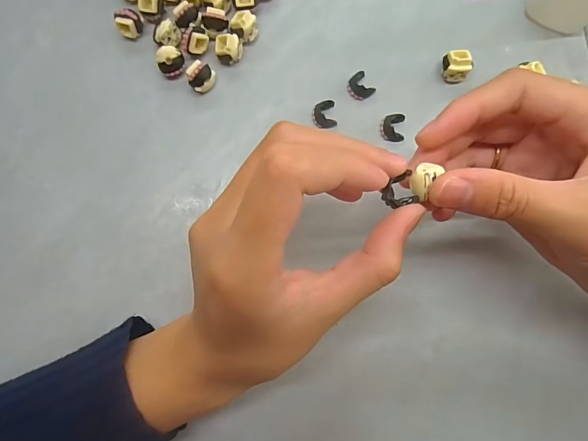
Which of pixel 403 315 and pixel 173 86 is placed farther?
pixel 173 86

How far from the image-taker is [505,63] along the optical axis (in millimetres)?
230

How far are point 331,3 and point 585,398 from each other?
272mm

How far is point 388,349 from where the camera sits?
0.686 feet

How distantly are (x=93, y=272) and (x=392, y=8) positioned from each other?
0.244 m

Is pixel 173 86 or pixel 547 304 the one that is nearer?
pixel 547 304

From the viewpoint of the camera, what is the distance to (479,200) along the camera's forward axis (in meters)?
0.146

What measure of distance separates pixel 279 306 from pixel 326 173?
0.054 meters

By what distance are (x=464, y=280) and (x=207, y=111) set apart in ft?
0.592

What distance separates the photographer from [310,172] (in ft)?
0.371

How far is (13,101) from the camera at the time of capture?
0.231m

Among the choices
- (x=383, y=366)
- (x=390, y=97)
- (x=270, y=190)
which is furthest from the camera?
(x=390, y=97)

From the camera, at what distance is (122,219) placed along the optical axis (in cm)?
22.3

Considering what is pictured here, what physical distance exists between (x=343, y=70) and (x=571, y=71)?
5.29 inches

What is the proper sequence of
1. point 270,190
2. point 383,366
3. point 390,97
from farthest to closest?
1. point 390,97
2. point 383,366
3. point 270,190

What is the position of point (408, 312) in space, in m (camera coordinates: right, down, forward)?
(0.064, 0.051, 0.211)

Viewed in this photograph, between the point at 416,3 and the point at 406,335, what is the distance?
0.659ft

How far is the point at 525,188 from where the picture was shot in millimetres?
142

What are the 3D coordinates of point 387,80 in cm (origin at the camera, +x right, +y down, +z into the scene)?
(5.7, -8.4, 22.9)

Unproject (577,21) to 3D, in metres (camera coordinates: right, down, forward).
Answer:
(0.162, -0.114, 0.220)

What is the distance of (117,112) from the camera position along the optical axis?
231 mm

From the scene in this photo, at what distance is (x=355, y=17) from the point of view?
0.236m
